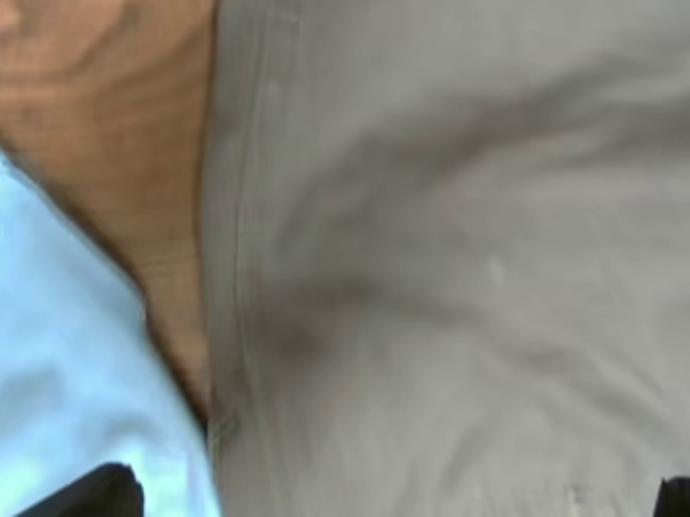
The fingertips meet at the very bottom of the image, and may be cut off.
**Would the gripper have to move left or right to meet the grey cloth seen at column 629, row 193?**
Right.

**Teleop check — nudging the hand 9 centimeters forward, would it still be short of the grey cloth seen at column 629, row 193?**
Yes.

